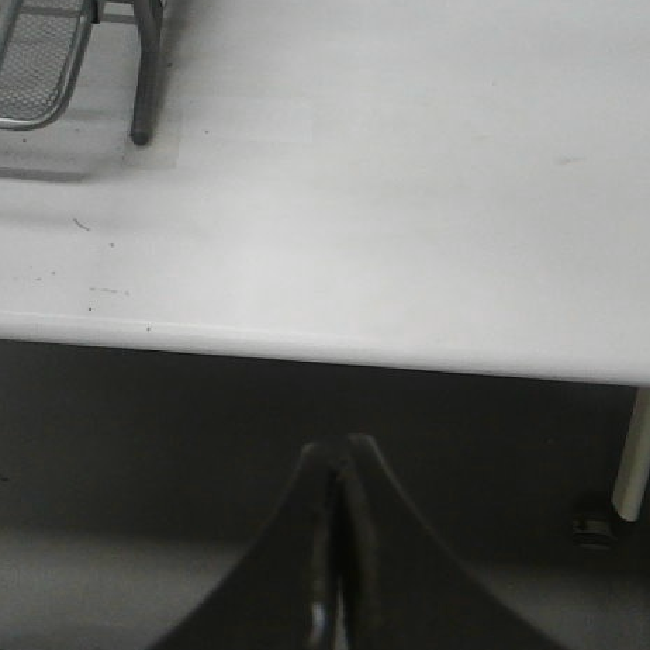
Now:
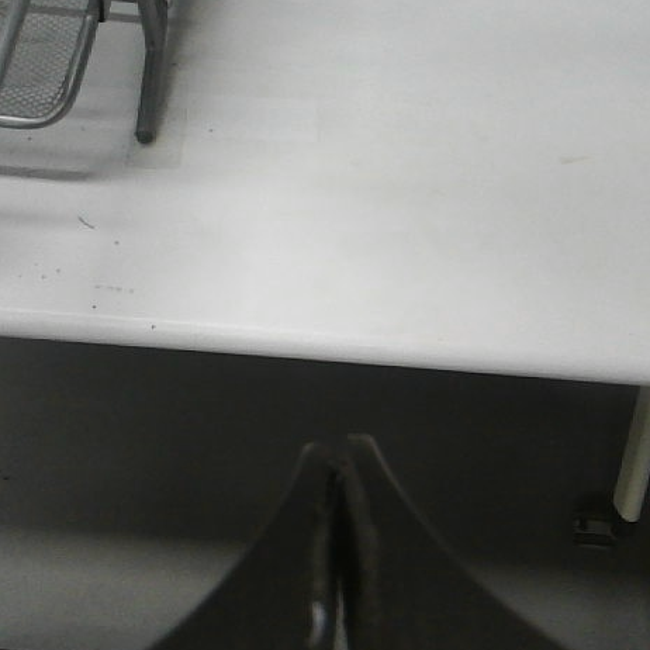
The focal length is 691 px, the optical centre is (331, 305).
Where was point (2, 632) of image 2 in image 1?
[0, 634]
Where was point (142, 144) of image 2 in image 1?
[138, 145]
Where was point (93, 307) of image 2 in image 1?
[88, 310]
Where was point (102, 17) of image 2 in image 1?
[96, 18]
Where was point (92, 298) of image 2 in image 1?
[87, 301]
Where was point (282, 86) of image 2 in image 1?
[278, 86]
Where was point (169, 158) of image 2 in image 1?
[165, 159]
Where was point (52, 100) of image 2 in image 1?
[47, 102]
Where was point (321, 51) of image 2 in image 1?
[317, 51]
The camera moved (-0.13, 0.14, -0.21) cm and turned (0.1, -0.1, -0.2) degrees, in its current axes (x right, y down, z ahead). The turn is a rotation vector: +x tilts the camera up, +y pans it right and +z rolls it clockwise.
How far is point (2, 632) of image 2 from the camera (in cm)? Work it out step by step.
Same point in image 1: (0, 634)
Lens distortion: small
Corrected for the turn = (0, 634) rotated by (-0.1, 0.1, 0.2) degrees = (0, 634)
Shift in x = 0 − 2 = -2 px, too small to triangulate
Depth ≈ 94.2 cm
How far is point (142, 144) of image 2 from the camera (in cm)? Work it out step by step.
Same point in image 1: (138, 145)
Lens distortion: small
Corrected for the turn = (138, 145) rotated by (-0.1, 0.1, 0.2) degrees = (140, 146)
Shift in x = 140 − 142 = -2 px, too small to triangulate
Depth ≈ 39.5 cm
